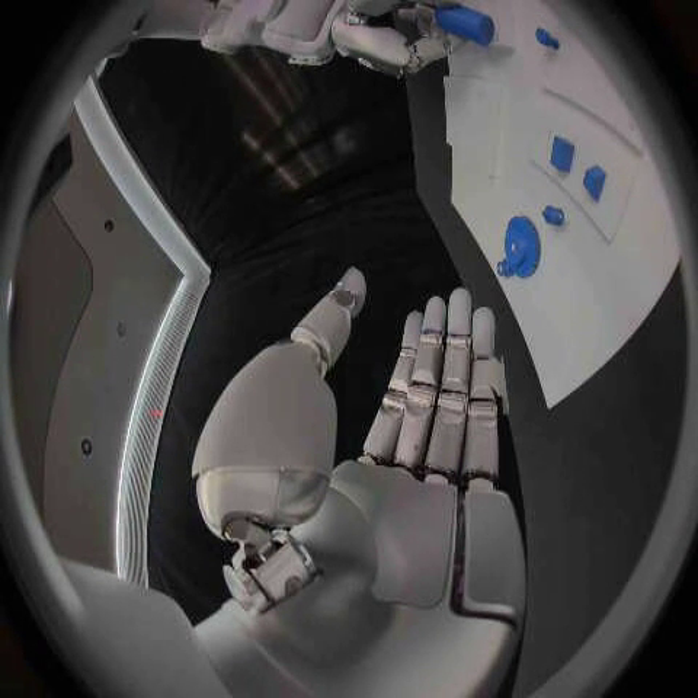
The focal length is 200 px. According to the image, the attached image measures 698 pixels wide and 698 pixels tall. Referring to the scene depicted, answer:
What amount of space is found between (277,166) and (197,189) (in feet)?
2.120

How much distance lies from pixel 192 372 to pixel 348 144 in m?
1.539

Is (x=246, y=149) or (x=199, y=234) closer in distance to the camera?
(x=246, y=149)

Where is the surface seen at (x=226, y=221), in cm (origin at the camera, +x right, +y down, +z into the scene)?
(-96.2, -78.1, 121.6)

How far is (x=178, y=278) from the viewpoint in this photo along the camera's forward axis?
137.0 centimetres

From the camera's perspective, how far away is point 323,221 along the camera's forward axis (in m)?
1.104

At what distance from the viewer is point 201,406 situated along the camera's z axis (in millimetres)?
997

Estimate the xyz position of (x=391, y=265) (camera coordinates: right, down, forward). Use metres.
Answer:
(0.169, -0.288, 0.809)

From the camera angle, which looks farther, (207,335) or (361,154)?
(207,335)

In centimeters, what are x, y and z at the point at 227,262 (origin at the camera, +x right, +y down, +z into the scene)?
(-111.8, -62.6, 151.1)

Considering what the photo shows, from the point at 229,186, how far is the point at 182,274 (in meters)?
0.928

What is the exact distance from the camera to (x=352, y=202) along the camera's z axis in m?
1.055

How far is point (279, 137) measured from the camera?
767 mm

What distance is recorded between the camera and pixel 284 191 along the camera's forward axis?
1.041 m

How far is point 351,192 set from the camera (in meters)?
1.013

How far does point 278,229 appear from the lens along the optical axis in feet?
4.097

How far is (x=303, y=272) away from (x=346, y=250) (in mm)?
251

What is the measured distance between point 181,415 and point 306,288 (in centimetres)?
117.2

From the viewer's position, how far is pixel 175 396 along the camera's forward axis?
1.186m

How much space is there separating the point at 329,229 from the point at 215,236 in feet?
3.482
